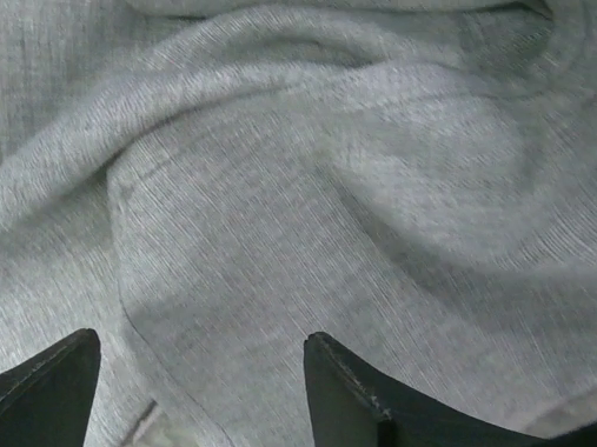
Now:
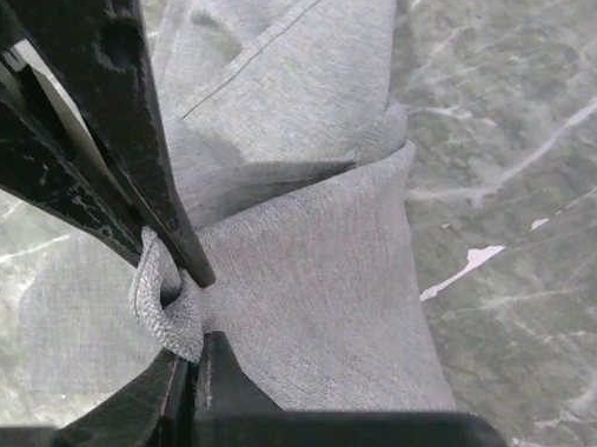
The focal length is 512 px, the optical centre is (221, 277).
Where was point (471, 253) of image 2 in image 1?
out of view
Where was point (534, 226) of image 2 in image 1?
out of view
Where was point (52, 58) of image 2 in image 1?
moved
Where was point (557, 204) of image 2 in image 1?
out of view
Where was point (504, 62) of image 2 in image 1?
out of view
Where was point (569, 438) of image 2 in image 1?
out of view
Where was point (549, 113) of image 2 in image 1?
out of view
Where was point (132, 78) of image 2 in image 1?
moved
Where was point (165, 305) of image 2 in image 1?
moved
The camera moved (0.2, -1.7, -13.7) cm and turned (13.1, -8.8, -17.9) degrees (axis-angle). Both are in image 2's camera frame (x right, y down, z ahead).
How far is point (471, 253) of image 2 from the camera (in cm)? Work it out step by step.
In image 1: out of view, so can't triangulate
Estimated depth ≈ 30.0 cm
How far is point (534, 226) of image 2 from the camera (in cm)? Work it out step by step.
In image 1: out of view, so can't triangulate
Estimated depth ≈ 29.5 cm
